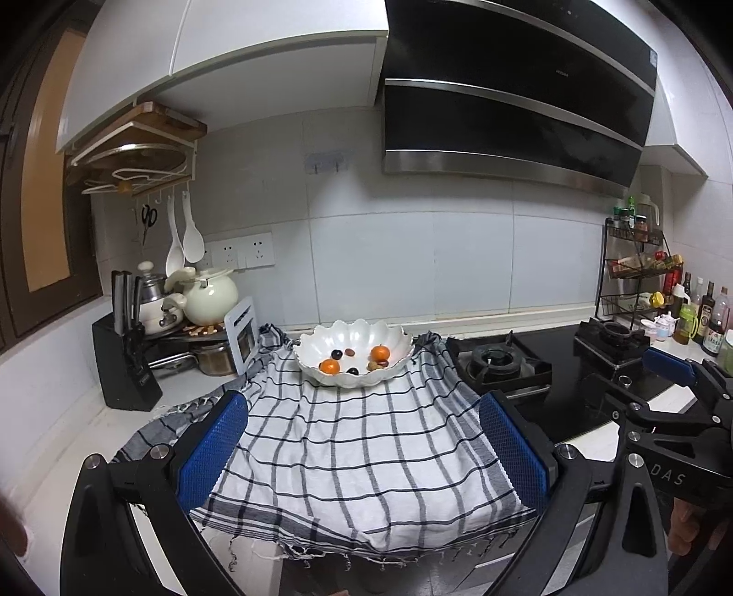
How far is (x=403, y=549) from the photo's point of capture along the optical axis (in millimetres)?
273

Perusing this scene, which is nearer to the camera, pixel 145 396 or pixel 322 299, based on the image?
pixel 145 396

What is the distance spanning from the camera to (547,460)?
2.47 inches

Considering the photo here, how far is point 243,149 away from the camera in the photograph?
639 mm

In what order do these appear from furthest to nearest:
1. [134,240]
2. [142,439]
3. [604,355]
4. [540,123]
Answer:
[134,240], [604,355], [540,123], [142,439]

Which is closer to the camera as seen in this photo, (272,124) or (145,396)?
(145,396)

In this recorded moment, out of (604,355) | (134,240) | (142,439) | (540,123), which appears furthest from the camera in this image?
(134,240)

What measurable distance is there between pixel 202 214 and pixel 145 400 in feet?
1.749

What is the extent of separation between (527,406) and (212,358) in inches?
29.20

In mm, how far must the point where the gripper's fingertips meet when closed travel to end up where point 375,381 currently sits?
452

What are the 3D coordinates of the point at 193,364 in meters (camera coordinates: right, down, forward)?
(-0.509, 0.158, 0.724)

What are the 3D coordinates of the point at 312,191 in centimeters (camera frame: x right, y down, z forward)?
(-13.6, -31.7, 69.4)

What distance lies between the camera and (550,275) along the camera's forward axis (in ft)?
2.611

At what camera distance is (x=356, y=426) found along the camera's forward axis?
487 millimetres

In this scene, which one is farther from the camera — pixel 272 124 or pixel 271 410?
pixel 272 124

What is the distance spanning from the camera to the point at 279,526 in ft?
0.919

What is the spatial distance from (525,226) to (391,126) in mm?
511

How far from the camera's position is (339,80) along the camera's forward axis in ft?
1.466

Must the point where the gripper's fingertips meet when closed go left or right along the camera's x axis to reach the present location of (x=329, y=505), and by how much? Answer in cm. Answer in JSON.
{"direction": "left", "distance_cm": 4.7}

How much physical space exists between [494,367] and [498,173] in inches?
18.88

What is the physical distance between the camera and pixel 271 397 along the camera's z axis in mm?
576

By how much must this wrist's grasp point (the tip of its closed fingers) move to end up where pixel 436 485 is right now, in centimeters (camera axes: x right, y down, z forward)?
(10.7, 21.8, 21.4)

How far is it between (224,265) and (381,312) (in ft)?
1.578

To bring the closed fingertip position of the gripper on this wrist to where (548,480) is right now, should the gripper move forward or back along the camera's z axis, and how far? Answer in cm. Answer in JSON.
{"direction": "back", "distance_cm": 7.3}

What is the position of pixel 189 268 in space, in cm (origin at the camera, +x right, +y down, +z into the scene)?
(-40.7, -10.1, 56.7)

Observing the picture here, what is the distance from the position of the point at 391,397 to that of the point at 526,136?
27.87 inches

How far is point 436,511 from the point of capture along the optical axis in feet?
0.983
